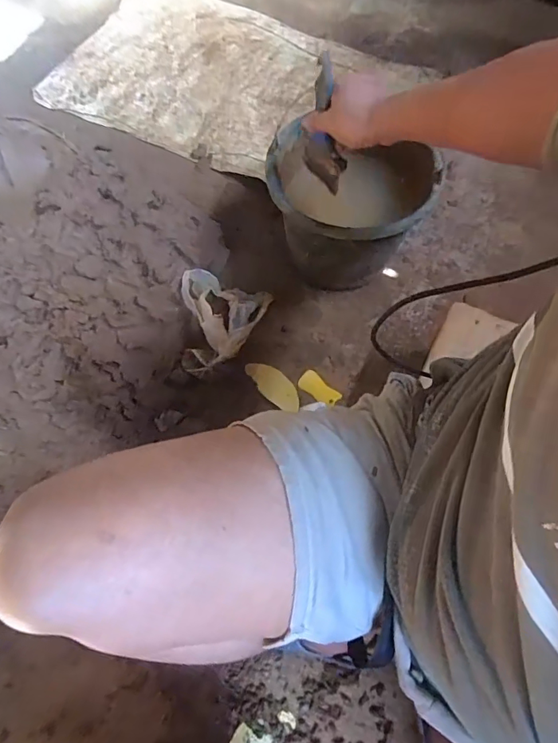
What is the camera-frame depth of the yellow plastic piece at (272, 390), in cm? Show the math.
Opposite edges: (250, 363), (297, 410)
Actual size across the view ≈ 11.9 cm
Size in the image = √((297 − 250)² + (410 − 363)²) = 66 px
Focal length ≈ 460 px
Depth = focal length × actual size / size in the image = 460 × 11.9 / 66 = 82.9 cm
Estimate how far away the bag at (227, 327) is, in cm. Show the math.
Opposite edges: (197, 268), (197, 375)
Actual size across the view ≈ 19.2 cm
Size in the image = 375 − 268 = 107 px
Depth = focal length × actual size / size in the image = 460 × 19.2 / 107 = 82.5 cm
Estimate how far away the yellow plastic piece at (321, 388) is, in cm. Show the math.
Opposite edges: (301, 375), (335, 404)
Actual size across the view ≈ 7.8 cm
Size in the image = √((335 − 301)² + (404 − 375)²) = 45 px
Depth = focal length × actual size / size in the image = 460 × 7.8 / 45 = 79.7 cm
